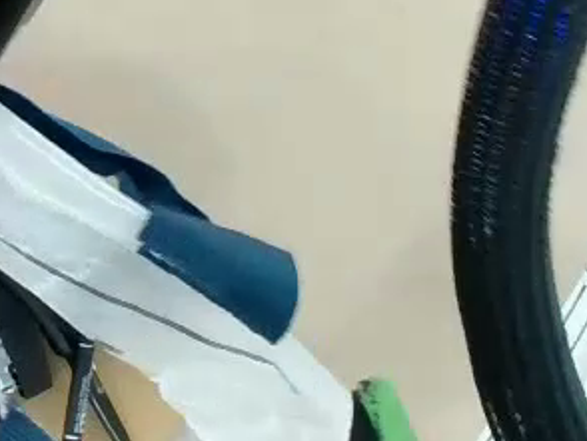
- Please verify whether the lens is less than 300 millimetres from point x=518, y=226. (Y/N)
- Y.
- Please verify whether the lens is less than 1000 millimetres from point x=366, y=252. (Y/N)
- Y.
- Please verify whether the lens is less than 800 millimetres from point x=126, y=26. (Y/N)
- Y.
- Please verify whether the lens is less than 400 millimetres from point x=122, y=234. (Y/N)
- Y.
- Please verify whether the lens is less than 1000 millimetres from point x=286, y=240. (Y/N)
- Y.
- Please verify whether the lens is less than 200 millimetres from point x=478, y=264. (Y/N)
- Y.
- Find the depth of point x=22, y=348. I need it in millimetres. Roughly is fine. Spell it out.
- Three hundred eighty-five millimetres.
